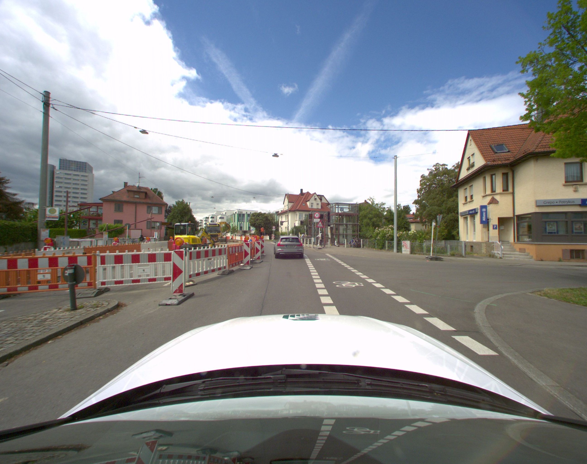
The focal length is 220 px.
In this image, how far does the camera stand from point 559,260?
15076 mm

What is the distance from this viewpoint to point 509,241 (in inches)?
721

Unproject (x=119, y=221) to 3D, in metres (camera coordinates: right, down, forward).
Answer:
(-31.40, -1.63, 38.61)

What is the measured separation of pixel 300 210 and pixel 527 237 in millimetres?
40646

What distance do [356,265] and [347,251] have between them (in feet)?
26.0

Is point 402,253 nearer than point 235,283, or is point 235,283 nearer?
point 235,283

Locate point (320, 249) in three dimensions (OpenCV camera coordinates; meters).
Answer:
(2.11, 1.72, 20.32)

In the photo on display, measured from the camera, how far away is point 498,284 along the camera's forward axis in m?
7.00

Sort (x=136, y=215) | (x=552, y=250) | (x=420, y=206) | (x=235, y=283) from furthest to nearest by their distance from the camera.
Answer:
(x=420, y=206) → (x=136, y=215) → (x=552, y=250) → (x=235, y=283)

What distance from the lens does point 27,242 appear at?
598 inches

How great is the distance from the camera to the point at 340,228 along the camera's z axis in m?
25.8

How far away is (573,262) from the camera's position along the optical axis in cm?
1439

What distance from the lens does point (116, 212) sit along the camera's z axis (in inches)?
1513

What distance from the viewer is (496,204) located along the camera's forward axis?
18.1 meters

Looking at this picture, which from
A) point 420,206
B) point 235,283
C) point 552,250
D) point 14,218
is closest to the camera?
point 235,283

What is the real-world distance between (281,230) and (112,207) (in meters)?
37.5

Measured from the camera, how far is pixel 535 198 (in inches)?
615

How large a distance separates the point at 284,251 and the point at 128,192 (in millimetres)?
41176

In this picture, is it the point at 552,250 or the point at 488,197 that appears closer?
the point at 552,250

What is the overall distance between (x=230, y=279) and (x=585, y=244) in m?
22.8

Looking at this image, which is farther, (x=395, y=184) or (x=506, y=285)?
(x=395, y=184)

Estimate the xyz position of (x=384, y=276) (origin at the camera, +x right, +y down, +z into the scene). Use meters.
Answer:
(3.17, 1.63, 7.98)

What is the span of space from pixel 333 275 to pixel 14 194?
971 inches
